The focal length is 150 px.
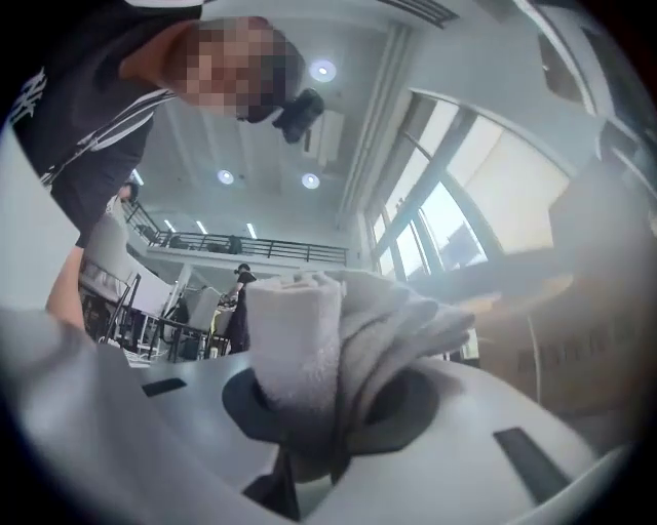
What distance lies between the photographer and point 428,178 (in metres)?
2.035

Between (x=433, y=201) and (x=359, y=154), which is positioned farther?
(x=359, y=154)

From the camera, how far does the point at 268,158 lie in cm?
444.7

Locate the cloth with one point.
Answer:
(309, 328)

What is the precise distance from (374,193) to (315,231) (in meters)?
2.661

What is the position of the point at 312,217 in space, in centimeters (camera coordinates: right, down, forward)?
(-77.0, -187.9, 624.8)

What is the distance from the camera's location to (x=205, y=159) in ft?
13.461

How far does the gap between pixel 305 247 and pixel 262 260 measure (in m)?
1.608

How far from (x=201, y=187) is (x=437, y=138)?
777.9 centimetres

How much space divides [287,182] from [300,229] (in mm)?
1841

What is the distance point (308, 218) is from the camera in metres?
6.215

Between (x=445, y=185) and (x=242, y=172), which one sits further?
(x=242, y=172)

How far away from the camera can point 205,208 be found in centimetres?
556.2

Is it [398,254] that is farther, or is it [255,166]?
[255,166]

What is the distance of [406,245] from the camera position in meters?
2.690

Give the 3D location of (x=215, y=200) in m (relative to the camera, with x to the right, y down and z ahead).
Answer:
(-4.908, -2.655, 5.384)

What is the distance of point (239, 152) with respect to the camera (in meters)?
4.147

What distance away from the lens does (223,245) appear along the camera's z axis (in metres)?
4.791
